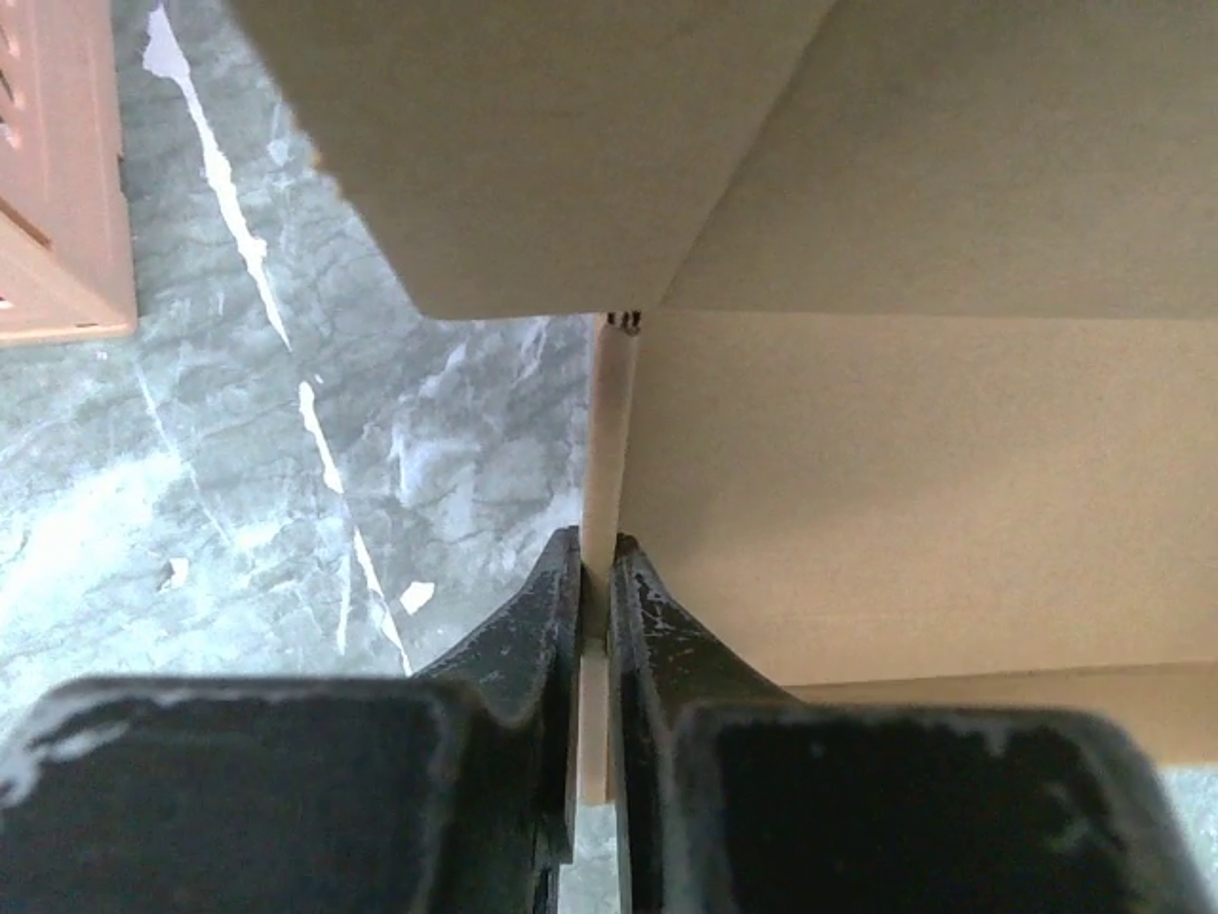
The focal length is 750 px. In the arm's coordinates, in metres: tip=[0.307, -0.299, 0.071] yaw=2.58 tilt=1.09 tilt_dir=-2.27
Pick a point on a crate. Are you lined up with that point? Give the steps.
Crate: at (65, 233)
Where the gripper would land if it went straight down: (560, 572)
Gap right in the picture ≈ -0.113 m
Gap up in the picture ≈ 0.065 m
Picture right, in the arm's axes = (cos(yaw), sin(yaw)) = (cos(2.58), sin(2.58)) = (-0.846, 0.533)
Picture up, in the arm's axes = (-sin(yaw), cos(yaw)) = (-0.533, -0.846)
Move = gap right × picture right + gap up × picture up = -0.113 × (-0.846, 0.533) + 0.065 × (-0.533, -0.846) = (0.061, -0.115) m
Goal = tip + move = (0.307, -0.299) + (0.061, -0.115) = (0.368, -0.414) m
Length of the move = √(0.061² + (-0.115)²) = 0.130 m
Lined up (within 0.02 m)? 0.130 ≥ 0.02, so no
